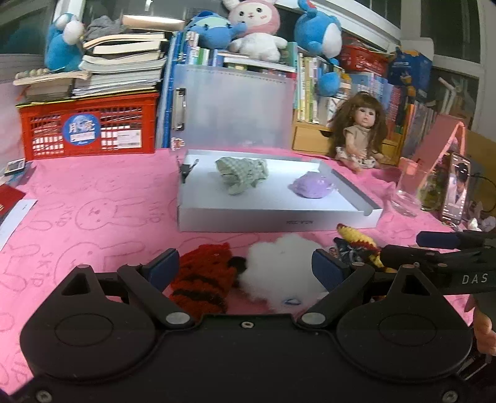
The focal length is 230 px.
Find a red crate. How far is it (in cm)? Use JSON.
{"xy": [124, 112], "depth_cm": 45.3}
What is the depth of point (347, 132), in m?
0.617
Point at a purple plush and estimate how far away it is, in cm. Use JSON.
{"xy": [312, 185], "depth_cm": 38.4}
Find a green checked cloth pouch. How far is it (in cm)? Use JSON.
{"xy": [240, 174], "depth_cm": 36.6}
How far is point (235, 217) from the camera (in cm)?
27.1
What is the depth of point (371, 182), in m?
0.543
